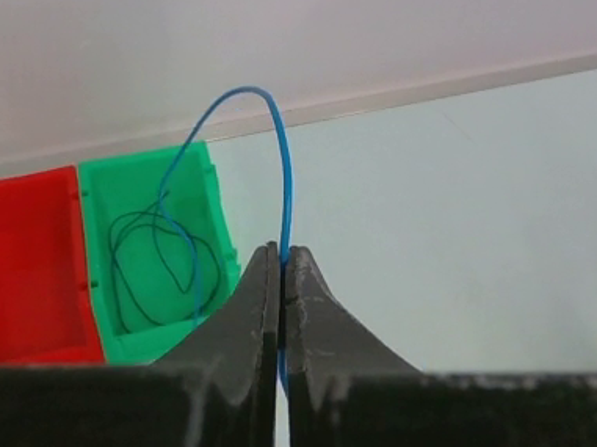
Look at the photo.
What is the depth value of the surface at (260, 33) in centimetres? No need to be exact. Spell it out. sixty centimetres
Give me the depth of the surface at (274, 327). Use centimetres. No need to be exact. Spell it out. ten centimetres
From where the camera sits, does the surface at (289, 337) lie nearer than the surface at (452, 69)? yes
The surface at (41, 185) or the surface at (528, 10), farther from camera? the surface at (528, 10)
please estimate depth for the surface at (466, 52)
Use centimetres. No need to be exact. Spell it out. seventy-one centimetres
